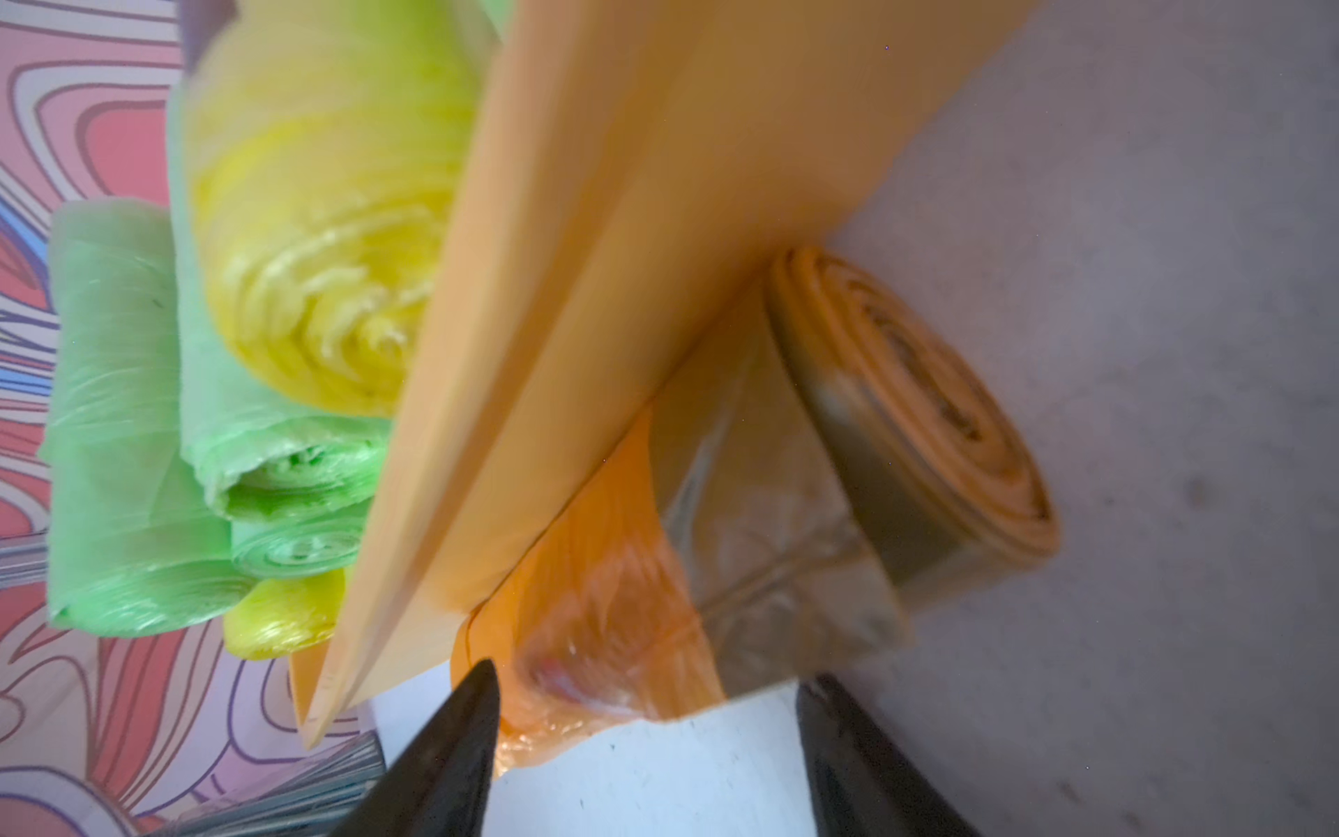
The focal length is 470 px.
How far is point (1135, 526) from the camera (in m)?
0.061
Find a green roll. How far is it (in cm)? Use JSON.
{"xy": [141, 573], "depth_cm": 14.2}
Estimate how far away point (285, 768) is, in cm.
50.7
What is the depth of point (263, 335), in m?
0.061
